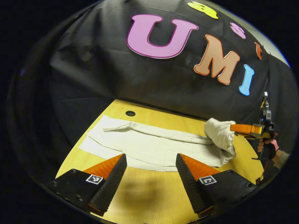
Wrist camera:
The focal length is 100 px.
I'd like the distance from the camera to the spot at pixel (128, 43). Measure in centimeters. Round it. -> Roughly 36 cm
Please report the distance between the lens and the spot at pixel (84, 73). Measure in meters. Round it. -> Roughly 0.43 m
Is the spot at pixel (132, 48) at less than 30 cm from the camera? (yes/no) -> No
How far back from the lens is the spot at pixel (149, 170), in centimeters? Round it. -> Roughly 27 cm
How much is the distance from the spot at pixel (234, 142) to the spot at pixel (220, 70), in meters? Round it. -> Roughly 0.55 m
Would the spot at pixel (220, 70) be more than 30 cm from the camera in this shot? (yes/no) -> Yes
